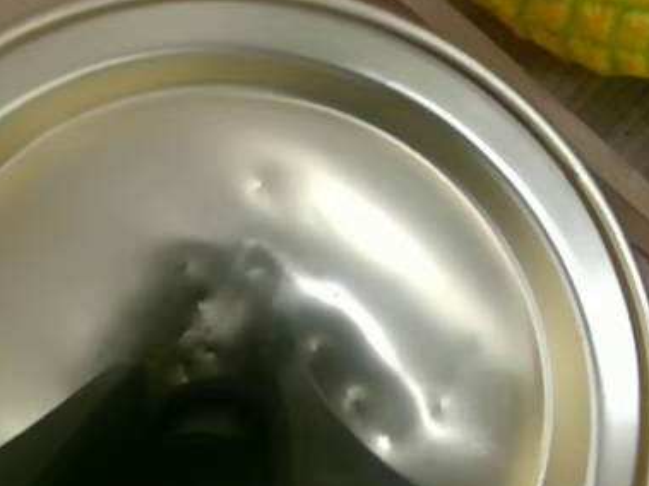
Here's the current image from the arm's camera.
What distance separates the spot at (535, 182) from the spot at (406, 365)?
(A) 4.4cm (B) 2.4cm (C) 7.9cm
A
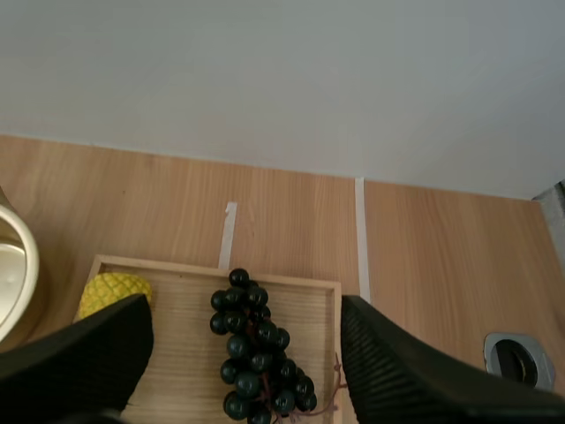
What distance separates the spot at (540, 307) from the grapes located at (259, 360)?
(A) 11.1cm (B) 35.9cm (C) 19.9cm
B
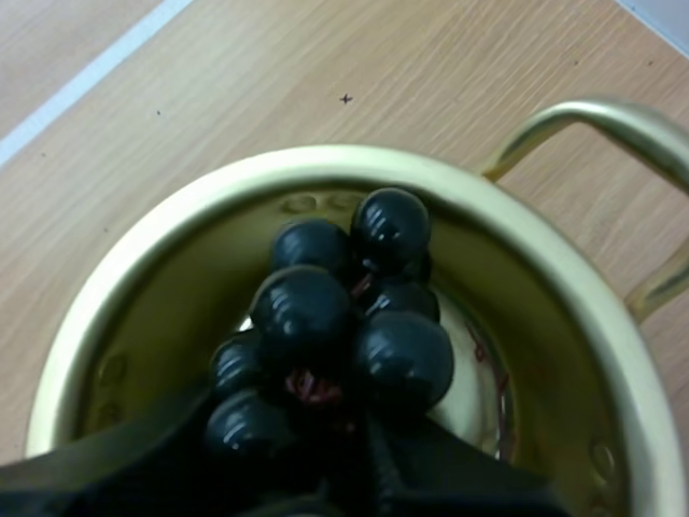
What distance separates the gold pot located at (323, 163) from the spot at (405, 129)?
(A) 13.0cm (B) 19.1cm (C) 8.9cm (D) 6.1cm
C
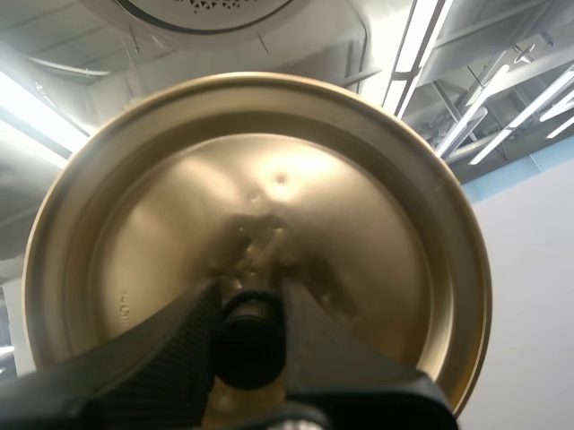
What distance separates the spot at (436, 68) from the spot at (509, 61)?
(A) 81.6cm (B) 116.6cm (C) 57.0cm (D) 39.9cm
B
